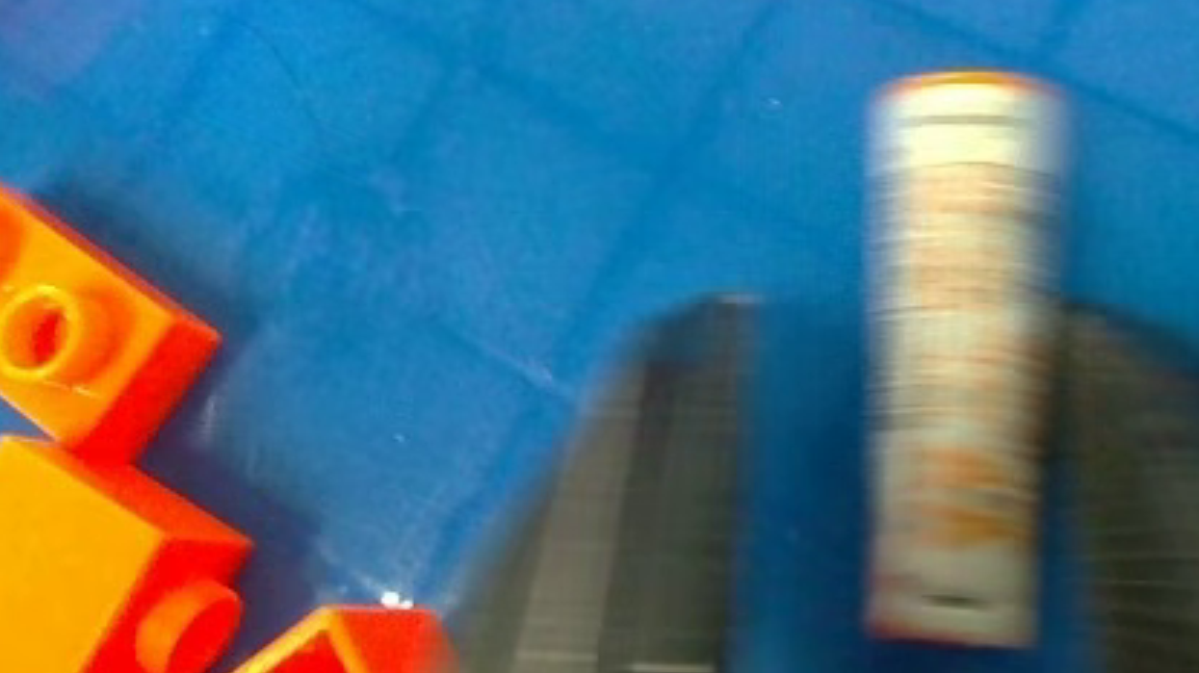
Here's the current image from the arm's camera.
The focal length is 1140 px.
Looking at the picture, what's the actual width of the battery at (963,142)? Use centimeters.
1.5 cm

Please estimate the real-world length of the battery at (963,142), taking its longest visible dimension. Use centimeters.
5.1 cm

